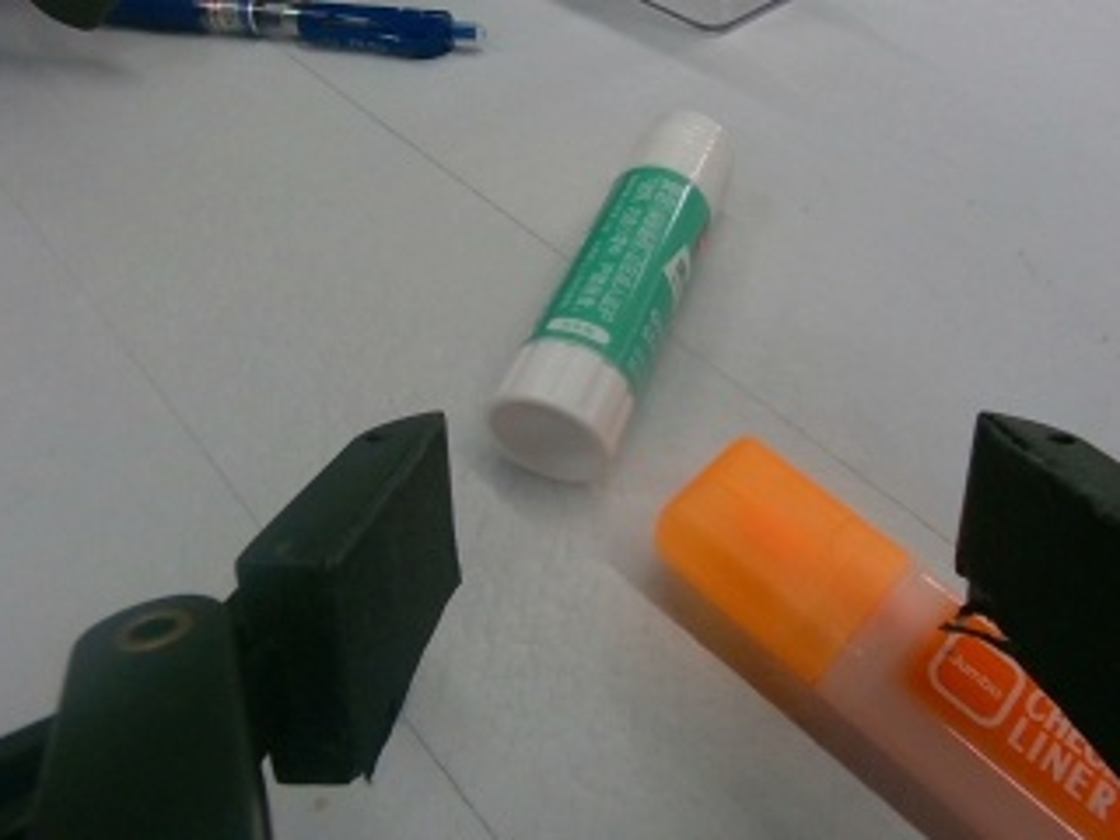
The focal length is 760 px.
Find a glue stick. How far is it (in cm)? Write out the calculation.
Location: (621, 292)
Endpoints: (569, 269), (672, 321)
Span in the image = √((672 − 569)² + (321 − 269)²) = 115 px
Real span ≈ 2.3 cm
Distance from the camera = focal length × real span / span in the image = 760 × 2.3 / 115 = 15.2 cm
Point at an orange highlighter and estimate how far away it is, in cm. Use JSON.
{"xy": [827, 607], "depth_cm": 11.8}
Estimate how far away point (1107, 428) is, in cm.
16.5
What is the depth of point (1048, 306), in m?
0.19
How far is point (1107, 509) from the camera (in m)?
0.07
